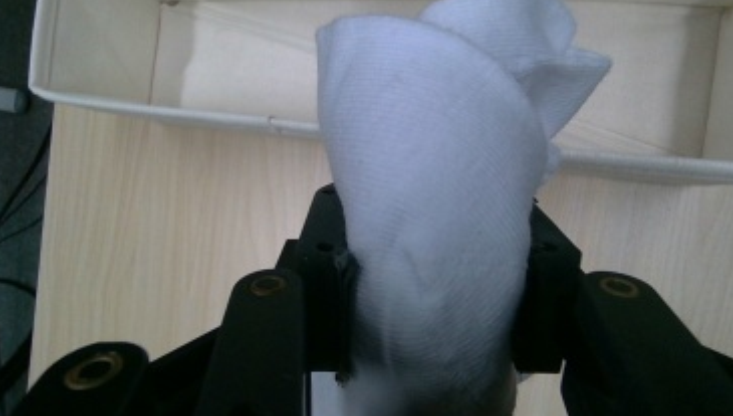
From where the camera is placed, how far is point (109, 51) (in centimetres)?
32.5

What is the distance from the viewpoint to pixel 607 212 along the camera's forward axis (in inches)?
10.35

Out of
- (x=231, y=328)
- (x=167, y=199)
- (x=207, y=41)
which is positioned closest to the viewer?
(x=231, y=328)

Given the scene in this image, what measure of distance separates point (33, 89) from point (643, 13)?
1.247ft

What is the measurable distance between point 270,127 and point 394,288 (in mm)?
170

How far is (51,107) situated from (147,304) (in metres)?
1.350

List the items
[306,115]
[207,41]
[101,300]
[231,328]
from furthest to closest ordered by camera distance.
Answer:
[101,300] > [207,41] > [306,115] > [231,328]

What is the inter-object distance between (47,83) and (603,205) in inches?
14.44

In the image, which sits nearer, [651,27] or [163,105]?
[651,27]

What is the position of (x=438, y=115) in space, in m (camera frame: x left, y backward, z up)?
(-0.013, -0.076, 0.016)

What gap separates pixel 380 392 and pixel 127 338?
1.302ft

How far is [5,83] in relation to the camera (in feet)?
4.694

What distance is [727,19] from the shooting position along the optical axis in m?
0.226

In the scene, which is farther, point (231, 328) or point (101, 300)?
point (101, 300)

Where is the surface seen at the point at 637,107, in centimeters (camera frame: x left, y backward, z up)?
(-15.9, -24.8, 5.9)

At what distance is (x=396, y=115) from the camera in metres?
0.078

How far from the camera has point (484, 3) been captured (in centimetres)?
8.4

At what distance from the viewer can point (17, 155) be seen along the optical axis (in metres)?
1.459

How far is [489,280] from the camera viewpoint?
78 millimetres

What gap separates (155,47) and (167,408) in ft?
1.213

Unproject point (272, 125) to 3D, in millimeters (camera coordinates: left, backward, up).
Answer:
(49, -226, 43)

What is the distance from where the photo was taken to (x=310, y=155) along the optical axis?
13.02 inches

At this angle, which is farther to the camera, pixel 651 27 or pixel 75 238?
pixel 75 238
